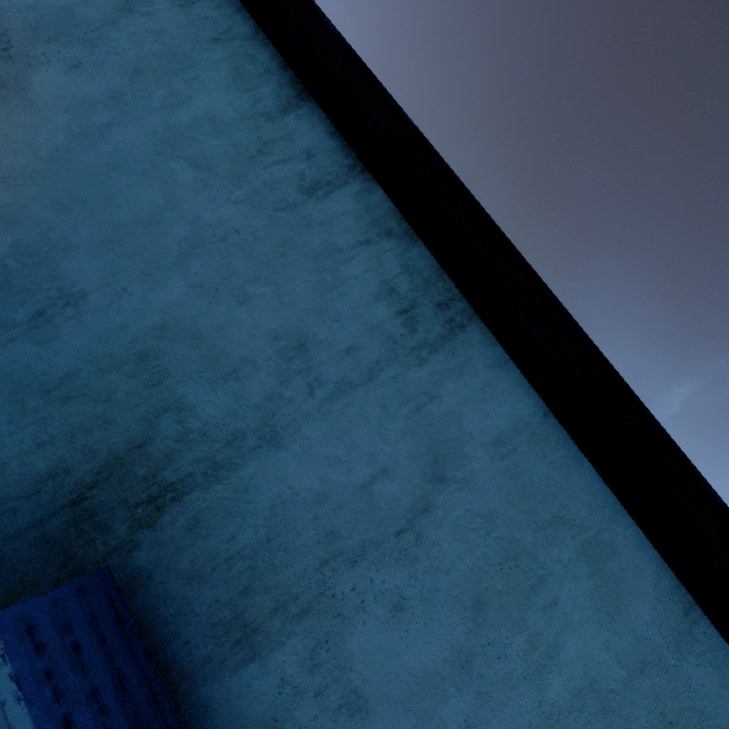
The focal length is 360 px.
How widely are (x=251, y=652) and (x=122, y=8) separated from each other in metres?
2.71

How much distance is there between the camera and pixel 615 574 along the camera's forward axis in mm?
1213

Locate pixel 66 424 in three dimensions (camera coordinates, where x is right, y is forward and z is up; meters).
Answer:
(-0.96, 1.18, -0.19)

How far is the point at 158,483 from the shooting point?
3.80 ft

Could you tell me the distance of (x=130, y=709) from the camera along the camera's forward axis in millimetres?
846

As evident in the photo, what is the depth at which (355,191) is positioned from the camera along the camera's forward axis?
5.06ft

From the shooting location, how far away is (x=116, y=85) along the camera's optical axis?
1577mm

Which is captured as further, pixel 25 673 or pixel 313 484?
pixel 313 484

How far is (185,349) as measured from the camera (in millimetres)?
1286

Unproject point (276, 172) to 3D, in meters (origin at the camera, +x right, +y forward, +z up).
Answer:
(-0.37, 1.53, 0.81)

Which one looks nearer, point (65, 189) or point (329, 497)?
point (329, 497)

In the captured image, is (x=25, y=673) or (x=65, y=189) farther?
(x=65, y=189)

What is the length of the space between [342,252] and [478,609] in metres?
1.34

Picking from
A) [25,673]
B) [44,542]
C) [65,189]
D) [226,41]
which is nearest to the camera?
[25,673]

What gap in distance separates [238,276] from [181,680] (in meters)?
1.28

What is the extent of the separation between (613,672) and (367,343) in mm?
1305

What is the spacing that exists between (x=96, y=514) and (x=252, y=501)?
18.3 inches

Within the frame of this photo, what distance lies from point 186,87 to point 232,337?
121cm

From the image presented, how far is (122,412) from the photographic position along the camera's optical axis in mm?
1207

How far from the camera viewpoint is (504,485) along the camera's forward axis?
4.13 feet

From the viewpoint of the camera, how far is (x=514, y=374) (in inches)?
54.3

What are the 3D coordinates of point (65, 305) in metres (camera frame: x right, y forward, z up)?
(-1.06, 1.29, 0.21)

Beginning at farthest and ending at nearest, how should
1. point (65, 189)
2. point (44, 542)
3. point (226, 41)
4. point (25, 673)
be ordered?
point (226, 41) > point (65, 189) > point (44, 542) > point (25, 673)
